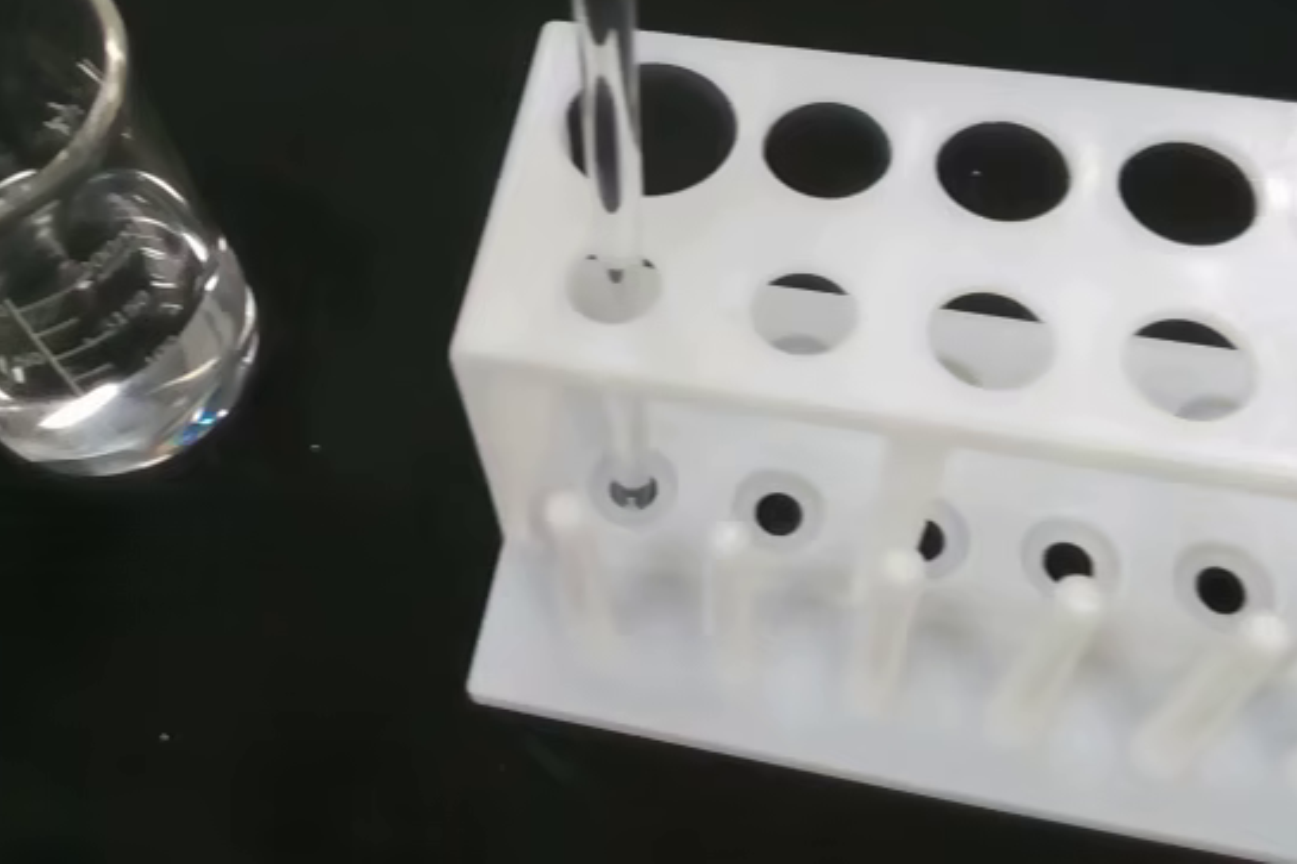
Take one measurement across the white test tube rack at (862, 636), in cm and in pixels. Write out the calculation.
Real size ≈ 13.2 cm
Edges: (869, 781), (946, 67)
Apparent size = √((946 - 869)² + (781 - 67)²) = 718 px
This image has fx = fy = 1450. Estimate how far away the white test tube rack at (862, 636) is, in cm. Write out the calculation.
Distance from the camera = focal length · real size / apparent size = 1450 · 13.2 / 718 = 26.7 cm
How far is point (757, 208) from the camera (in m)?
0.236
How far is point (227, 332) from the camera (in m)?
0.314
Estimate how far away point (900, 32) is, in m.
0.370
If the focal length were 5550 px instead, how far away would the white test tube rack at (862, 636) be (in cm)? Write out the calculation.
Distance from the camera = focal length · real size / apparent size = 5550 · 13.2 / 718 = 102.0 cm
